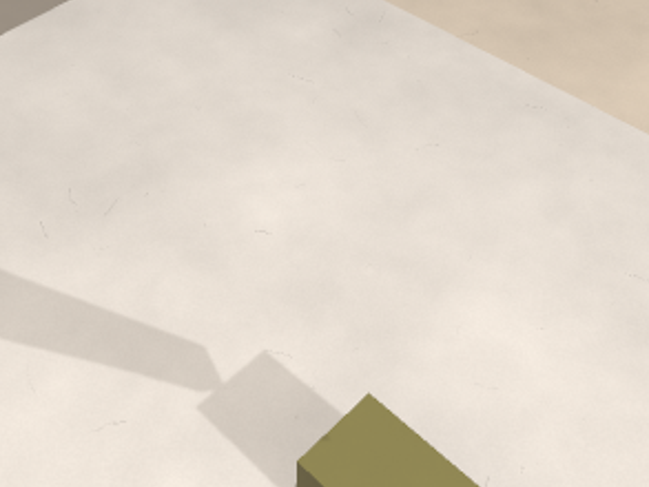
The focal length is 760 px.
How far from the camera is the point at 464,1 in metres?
0.360

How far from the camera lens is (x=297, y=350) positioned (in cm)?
23.3

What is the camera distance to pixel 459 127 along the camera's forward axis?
30.1 cm

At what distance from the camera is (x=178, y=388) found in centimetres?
22.3

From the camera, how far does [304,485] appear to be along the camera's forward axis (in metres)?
0.193

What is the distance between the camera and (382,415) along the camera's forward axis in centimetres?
19.5

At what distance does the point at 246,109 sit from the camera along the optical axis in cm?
30.3
